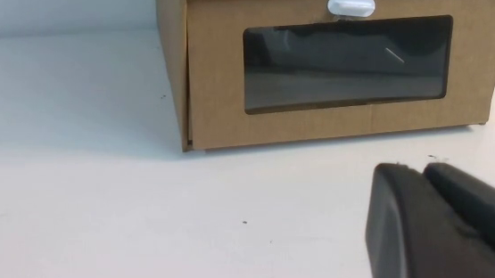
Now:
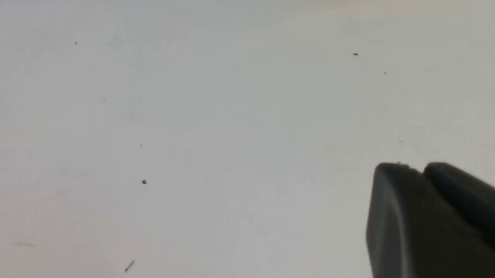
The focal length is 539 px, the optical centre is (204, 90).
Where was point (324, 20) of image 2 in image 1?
[216, 186]
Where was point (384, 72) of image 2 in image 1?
[270, 240]
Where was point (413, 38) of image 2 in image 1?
[295, 205]
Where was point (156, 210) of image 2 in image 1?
out of view
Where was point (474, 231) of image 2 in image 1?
on the gripper
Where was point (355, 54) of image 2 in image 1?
[244, 222]
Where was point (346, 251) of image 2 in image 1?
out of view
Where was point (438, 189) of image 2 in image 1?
on the gripper
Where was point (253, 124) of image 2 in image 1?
out of view
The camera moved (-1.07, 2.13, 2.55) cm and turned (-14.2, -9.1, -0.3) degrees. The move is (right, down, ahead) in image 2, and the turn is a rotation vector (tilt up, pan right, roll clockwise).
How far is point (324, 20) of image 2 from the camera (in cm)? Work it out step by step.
Same point in image 1: (216, 186)
Lens distortion: small
Corrected for the turn = (216, 186) rotated by (14.2, 9.1, 0.3) degrees = (302, 52)
Parallax in y = 52 - 20 = 32 px
Pixels from centre = 52 - 90 = -38 px
Depth = (focal length · move down - pixels from centre · move ahead) / parallax = (539 · 2.13 - (-38) · 2.55) / 32 = (1148.07 - (-96.9)) / 32 = 1244.97 / 32 = 38.9 cm
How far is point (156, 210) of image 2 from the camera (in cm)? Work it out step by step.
Same point in image 1: out of view, so can't triangulate
Estimated depth ≈ 27.3 cm
